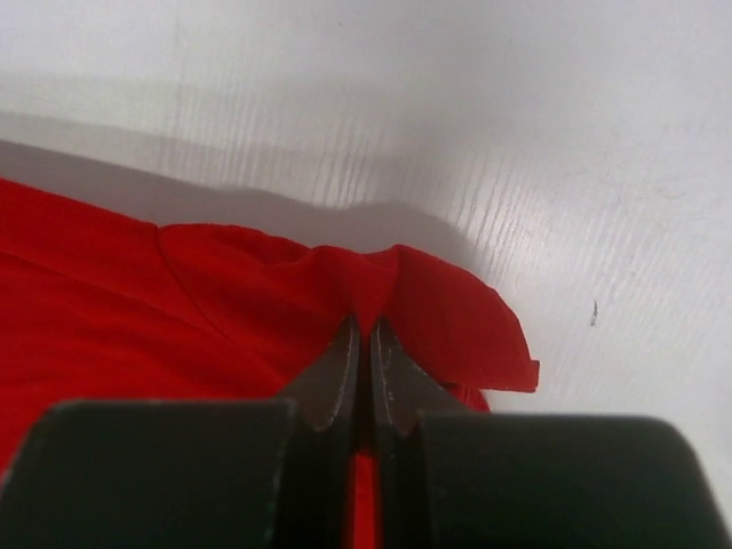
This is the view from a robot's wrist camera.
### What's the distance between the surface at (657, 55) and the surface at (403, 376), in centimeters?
17.3 centimeters

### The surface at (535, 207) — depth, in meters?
0.197 meters

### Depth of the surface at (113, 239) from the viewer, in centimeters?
19.5 centimeters

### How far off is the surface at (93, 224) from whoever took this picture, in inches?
7.7 inches

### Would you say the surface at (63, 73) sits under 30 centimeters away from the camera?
Yep

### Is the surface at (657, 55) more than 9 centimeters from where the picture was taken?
Yep

